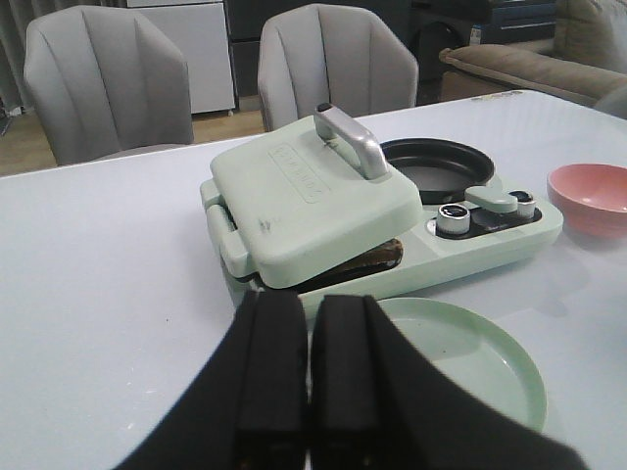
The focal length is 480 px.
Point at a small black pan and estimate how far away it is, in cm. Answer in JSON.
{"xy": [443, 166], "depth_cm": 65.3}
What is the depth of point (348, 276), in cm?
44.2
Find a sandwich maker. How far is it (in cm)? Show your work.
Position in the image: (316, 211)
Edges: (355, 120), (404, 291)
Size in the image = sqrt((404 - 355)^2 + (291 - 120)^2) = 178 px
Actual size ≈ 17.5 cm
Depth = focal length * actual size / size in the image = 480 * 17.5 / 178 = 47.2 cm
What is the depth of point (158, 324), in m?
0.483
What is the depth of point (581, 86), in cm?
145.5
